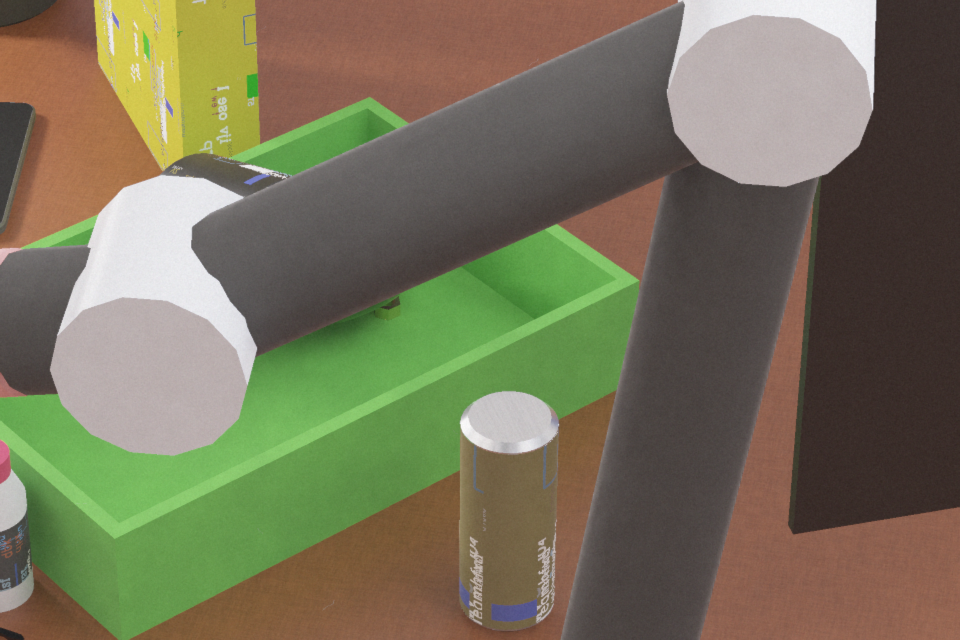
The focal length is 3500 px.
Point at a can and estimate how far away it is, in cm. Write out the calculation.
Location: (508, 510)
Opposite edges: (460, 511), (556, 511)
Span in the image = 556 − 460 = 96 px
True span ≈ 5.2 cm
Depth = focal length × true span / span in the image = 3500 × 5.2 / 96 = 189.6 cm
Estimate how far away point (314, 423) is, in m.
2.093
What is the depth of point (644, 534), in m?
1.580
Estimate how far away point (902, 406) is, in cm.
177.4
